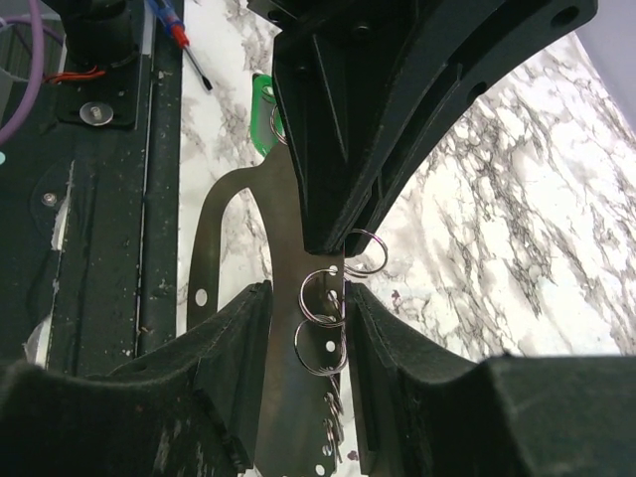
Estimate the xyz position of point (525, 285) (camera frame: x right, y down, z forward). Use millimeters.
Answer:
(233, 51, 442)

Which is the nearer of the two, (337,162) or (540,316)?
(337,162)

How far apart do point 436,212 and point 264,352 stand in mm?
360

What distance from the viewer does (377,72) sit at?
0.132 m

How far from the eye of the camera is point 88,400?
4.2cm

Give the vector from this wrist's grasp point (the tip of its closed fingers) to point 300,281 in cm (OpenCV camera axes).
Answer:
(-0.2, -0.3, 0.9)

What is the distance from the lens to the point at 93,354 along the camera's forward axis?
30.3 centimetres

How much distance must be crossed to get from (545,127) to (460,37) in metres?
0.560

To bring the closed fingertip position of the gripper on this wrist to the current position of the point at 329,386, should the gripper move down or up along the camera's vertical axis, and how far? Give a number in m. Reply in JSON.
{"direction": "down", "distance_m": 0.035}

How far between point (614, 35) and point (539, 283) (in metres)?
0.542

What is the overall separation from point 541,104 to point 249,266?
529 millimetres

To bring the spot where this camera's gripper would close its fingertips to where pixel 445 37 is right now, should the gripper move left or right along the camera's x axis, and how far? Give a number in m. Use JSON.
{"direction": "right", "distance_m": 0.042}

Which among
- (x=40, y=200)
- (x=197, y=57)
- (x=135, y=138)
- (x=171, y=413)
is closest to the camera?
(x=171, y=413)

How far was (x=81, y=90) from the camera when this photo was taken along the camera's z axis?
393 mm

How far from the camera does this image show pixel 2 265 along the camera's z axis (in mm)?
309

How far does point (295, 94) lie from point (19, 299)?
290 mm

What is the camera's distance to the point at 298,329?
0.507 feet

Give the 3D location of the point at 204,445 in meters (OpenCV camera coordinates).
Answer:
(-0.021, 0.037, 0.070)

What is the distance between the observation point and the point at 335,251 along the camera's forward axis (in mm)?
154

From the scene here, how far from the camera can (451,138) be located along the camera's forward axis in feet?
1.684

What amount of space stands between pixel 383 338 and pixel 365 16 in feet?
0.342

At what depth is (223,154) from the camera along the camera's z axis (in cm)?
41.0

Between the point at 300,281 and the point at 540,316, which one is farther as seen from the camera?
the point at 540,316

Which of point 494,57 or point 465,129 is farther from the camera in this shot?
point 465,129

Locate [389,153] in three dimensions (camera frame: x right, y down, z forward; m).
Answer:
(0.024, -0.031, 0.136)

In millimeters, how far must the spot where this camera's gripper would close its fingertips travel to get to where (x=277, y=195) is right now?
47

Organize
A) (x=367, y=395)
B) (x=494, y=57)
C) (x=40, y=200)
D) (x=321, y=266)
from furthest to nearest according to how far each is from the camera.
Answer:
(x=40, y=200) → (x=321, y=266) → (x=494, y=57) → (x=367, y=395)
